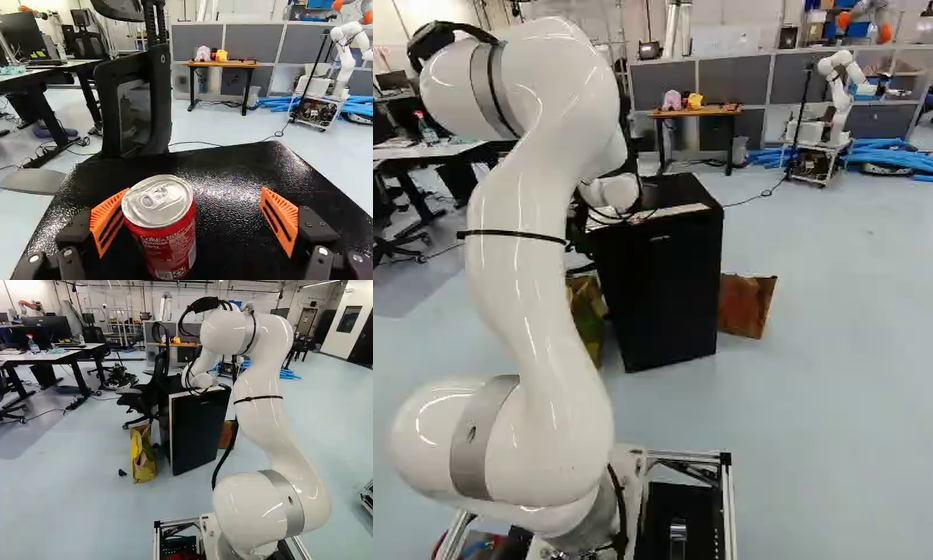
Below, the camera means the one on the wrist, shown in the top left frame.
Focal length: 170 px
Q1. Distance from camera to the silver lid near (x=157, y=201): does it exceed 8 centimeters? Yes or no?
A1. yes

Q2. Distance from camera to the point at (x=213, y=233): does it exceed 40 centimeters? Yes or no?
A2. no

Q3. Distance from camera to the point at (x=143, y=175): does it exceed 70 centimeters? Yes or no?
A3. no

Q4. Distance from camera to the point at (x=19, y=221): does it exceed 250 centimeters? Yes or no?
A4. no

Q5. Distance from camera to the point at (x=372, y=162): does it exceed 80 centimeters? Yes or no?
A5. yes

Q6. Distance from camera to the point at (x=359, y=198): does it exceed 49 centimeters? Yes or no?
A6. yes

